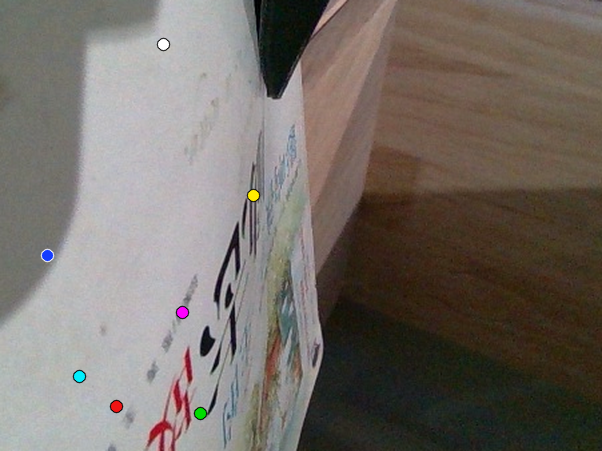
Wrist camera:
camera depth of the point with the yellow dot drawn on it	9.6 centimetres
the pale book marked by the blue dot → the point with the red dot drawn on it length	2.4 centimetres
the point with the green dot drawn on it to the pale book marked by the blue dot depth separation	3.9 centimetres
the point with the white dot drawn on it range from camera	6.1 centimetres
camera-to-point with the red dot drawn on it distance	6.5 centimetres
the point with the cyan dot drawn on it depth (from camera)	5.8 centimetres
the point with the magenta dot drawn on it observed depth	7.6 centimetres
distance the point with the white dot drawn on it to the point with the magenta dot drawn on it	3.7 centimetres
